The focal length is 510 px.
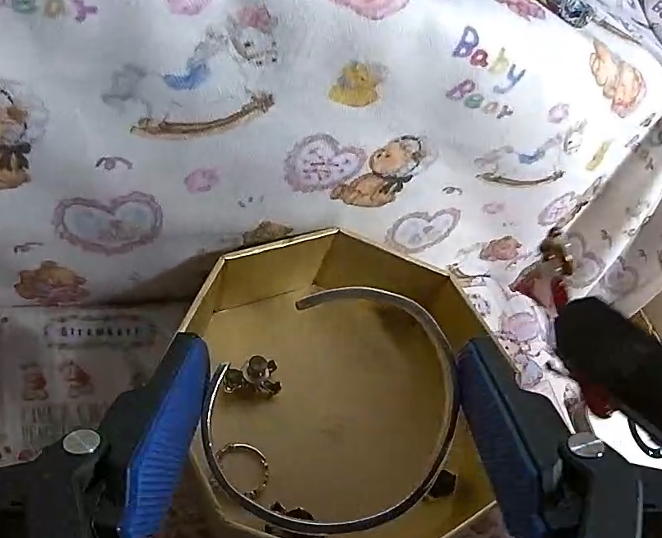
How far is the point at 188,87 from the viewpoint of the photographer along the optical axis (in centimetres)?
12.2

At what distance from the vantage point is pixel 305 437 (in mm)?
183

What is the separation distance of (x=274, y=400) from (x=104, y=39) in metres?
0.14

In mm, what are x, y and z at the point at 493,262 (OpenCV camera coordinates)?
(88, -3, 266)

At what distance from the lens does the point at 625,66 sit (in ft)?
0.54

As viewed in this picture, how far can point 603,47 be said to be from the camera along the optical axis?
0.16m

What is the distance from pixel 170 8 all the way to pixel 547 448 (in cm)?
11.9

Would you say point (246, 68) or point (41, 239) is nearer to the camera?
point (246, 68)

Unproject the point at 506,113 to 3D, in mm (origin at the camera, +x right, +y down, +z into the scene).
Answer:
(60, -51, 158)

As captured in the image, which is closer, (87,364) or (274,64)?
(274,64)

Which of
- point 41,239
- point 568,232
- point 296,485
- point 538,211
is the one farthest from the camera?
point 568,232

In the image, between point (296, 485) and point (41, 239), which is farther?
point (296, 485)

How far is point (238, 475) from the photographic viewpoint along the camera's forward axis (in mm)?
166

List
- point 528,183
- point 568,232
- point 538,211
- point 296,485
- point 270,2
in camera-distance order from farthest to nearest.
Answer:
point 568,232 → point 538,211 → point 528,183 → point 296,485 → point 270,2

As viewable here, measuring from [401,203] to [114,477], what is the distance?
155 mm

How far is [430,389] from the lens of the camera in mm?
212

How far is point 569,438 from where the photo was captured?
0.08 m

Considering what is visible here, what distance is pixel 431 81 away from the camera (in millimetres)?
141

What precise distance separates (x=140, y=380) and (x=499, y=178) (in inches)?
6.38

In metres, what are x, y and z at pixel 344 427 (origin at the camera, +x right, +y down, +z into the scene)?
(0.005, 0.062, 0.191)

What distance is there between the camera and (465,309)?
7.70 inches

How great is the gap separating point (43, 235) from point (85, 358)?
0.166 ft

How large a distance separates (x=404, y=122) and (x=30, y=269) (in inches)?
5.53
